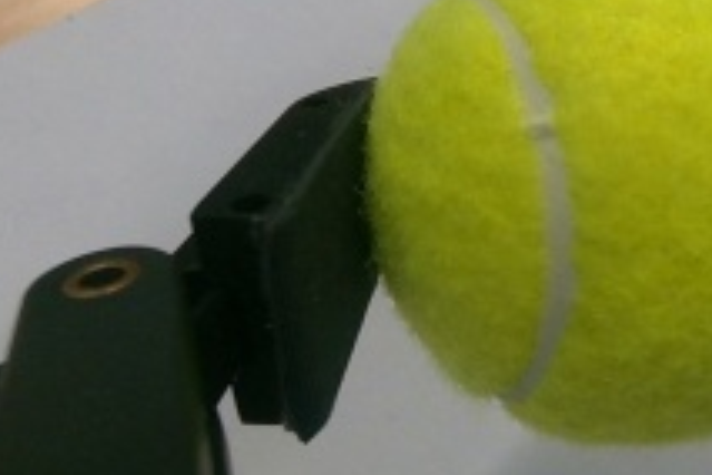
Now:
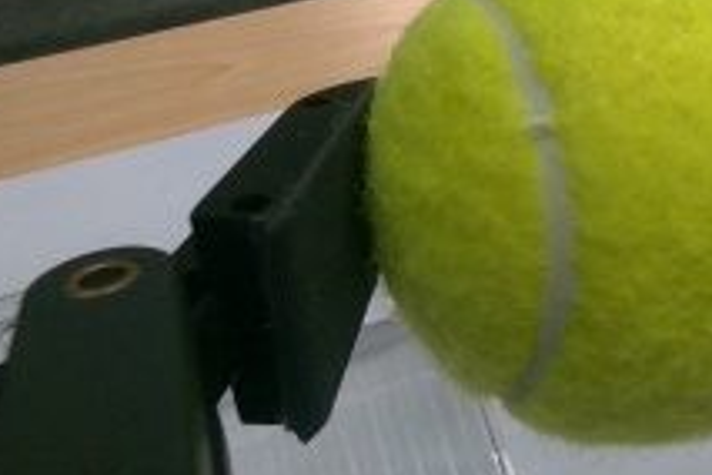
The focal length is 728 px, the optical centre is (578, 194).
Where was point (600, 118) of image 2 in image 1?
moved
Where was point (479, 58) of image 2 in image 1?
moved
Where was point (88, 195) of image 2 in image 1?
out of view
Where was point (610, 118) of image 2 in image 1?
moved
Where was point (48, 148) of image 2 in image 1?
out of view
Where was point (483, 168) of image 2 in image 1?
moved
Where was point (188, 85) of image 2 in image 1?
out of view
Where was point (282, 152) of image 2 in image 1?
on the gripper
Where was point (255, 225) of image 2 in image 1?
on the gripper
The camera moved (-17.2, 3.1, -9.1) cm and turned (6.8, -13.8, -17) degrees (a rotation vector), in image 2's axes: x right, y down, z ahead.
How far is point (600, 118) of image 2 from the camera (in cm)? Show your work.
Match in image 1: it moved, so can't triangulate
Depth: about 6.0 cm
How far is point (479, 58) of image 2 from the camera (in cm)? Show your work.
Match in image 1: it moved, so can't triangulate
Depth: about 6.4 cm
